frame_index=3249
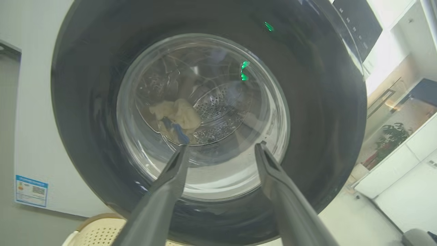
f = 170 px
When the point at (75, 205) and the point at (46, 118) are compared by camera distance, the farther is the point at (75, 205).
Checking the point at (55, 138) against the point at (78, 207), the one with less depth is the point at (55, 138).
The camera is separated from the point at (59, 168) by 362 mm.
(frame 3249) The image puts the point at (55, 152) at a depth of 341 mm.
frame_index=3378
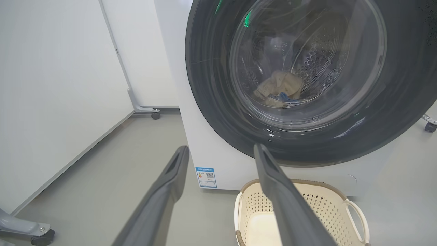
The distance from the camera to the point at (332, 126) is 407 mm.
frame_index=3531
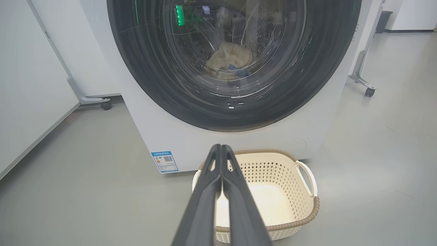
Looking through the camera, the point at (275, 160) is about 483 mm away.
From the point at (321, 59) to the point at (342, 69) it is 58 mm.
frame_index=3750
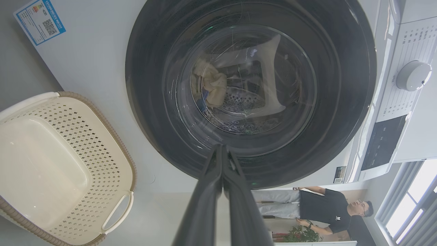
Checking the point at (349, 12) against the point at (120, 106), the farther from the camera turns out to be the point at (120, 106).
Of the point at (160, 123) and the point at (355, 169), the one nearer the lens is the point at (160, 123).
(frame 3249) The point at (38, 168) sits 352 mm from the camera.
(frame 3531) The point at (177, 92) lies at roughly 407 mm from the camera.
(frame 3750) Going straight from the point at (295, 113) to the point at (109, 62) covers 430 mm.
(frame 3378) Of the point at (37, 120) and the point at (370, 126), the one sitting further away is the point at (37, 120).
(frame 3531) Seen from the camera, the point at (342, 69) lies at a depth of 384 mm.
